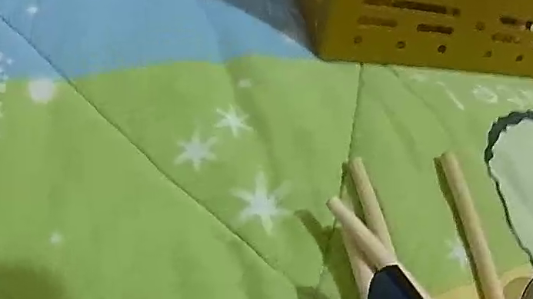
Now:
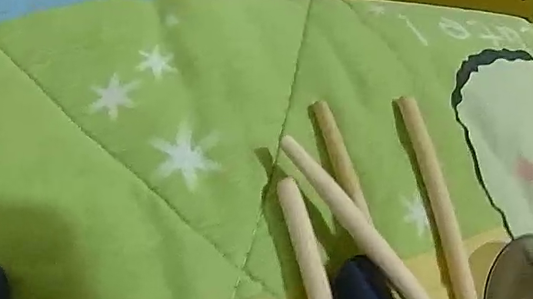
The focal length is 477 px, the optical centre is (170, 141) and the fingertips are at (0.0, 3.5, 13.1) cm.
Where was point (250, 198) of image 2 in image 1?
[318, 240]
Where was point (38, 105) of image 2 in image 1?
[127, 155]
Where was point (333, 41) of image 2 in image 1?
[384, 106]
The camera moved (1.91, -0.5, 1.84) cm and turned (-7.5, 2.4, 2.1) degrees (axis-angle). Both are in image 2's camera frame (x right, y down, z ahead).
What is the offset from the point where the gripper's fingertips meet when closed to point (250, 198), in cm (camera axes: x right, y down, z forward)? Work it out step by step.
Same point in image 1: (318, 240)
Lens distortion: too large to triangulate
Depth ≈ 12.7 cm
Right of the camera = (x - centre x) · depth / focal length = (250 - 170) · 12.7 / 477 = 2.1 cm
Down from the camera = (y - centre y) · depth / focal length = (198 - 141) · 12.7 / 477 = 1.5 cm
Offset = (right, down, depth) - fingertips = (2.1, 1.5, 12.7) - (0.0, 3.5, 13.1) = (2.1, -2.0, -0.4) cm
Would the fingertips close on that exact spot? no
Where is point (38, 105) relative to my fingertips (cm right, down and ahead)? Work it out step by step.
Same point in image 1: (127, 155)
Lens distortion: small
With the camera's turn undone = (127, 155) rotated by (7.5, -2.4, -2.1) degrees = (106, 94)
Disparity in x = 106 - 38 = 68 px
Pixels from centre = 106 - 170 = -64 px
Depth = (focal length · move right - pixels from centre · move ahead) / disparity = (477 · 1.91 - (-64) · 1.84) / 68 = (911.07 - (-117.76)) / 68 = 1028.83 / 68 = 15.1 cm
Right of the camera = (x - centre x) · depth / focal length = (38 - 170) · 15.1 / 477 = -4.2 cm
Down from the camera = (y - centre y) · depth / focal length = (105 - 141) · 15.1 / 477 = -1.1 cm
Offset = (right, down, depth) - fingertips = (-4.2, -1.1, 15.1) - (0.0, 3.5, 13.1) = (-4.2, -4.6, 2.0) cm
Would the fingertips close on that exact spot? no
